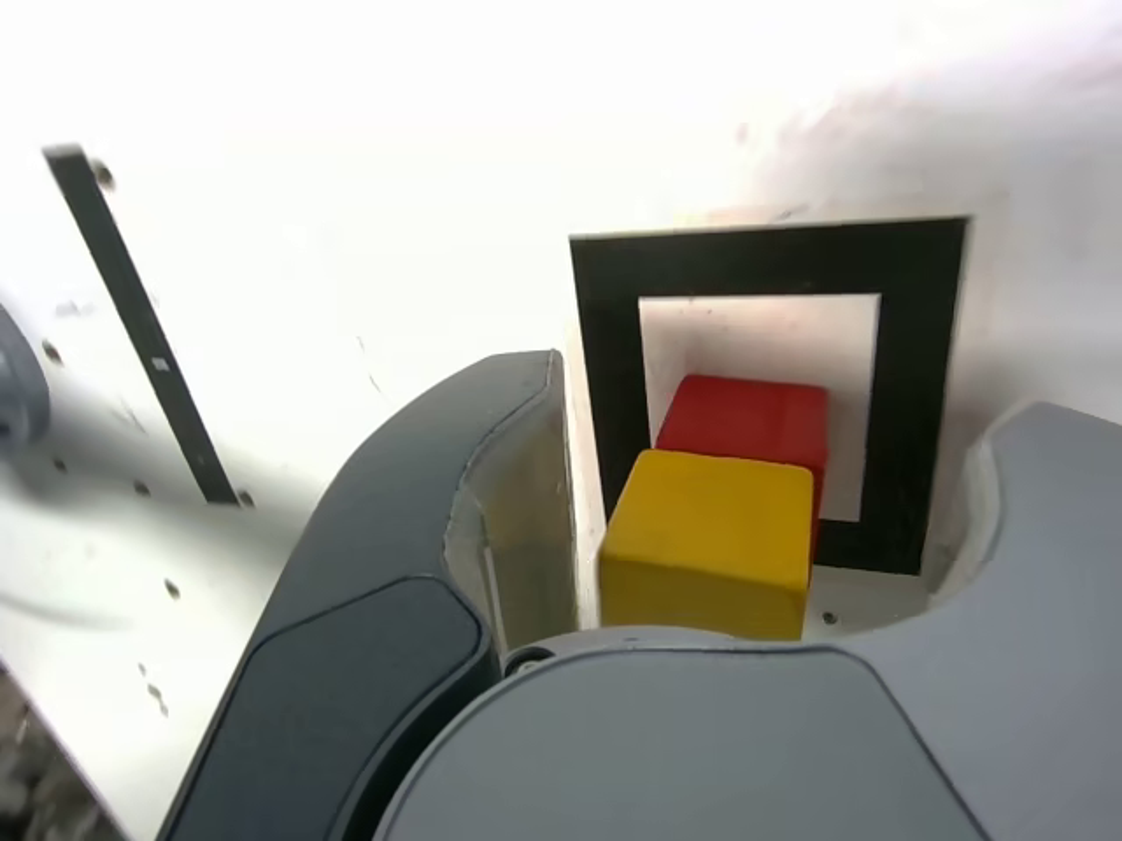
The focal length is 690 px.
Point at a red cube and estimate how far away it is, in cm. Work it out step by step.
Pixel: (733, 419)
Edge pixels: (656, 443), (824, 467)
Apparent span = sqrt((824 - 656)^2 + (467 - 443)^2) = 170 px
True span: about 3.9 cm
Distance from the camera = focal length * true span / apparent span = 690 * 3.9 / 170 = 15.8 cm
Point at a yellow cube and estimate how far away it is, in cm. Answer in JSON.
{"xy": [695, 570], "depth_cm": 12.5}
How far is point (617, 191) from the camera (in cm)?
17.9
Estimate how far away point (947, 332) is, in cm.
16.9
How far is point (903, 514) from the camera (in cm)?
19.6
